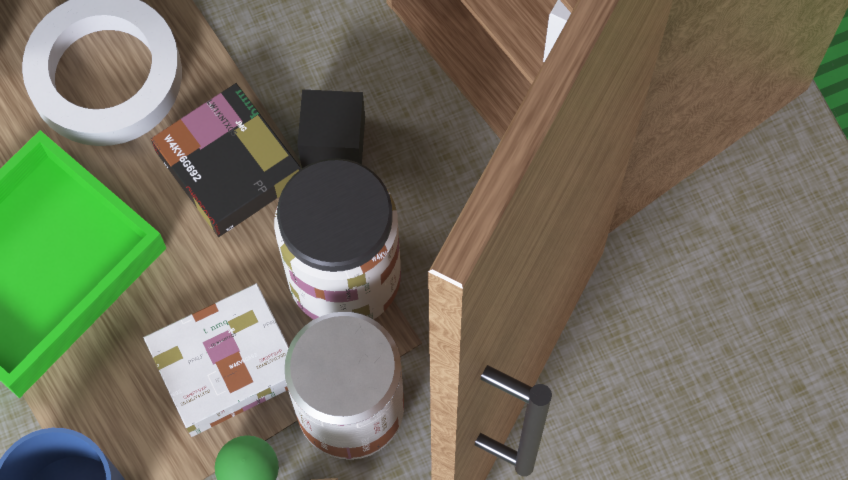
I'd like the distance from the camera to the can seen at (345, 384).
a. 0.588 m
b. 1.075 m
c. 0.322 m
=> b.
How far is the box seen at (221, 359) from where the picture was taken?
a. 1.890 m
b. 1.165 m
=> b.
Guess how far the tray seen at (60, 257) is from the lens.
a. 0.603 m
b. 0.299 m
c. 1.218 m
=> c.
